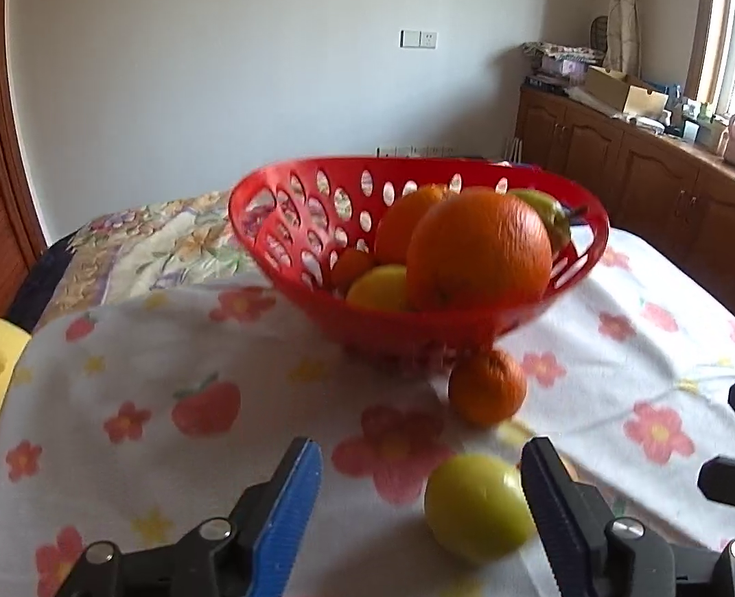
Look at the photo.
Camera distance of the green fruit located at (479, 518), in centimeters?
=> 15.0 cm
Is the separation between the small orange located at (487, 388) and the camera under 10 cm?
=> No
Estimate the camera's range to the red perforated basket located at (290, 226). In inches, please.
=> 12.5 in
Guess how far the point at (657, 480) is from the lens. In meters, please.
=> 0.193 m
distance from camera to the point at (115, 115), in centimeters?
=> 156.0 cm
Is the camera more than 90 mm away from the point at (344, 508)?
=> Yes
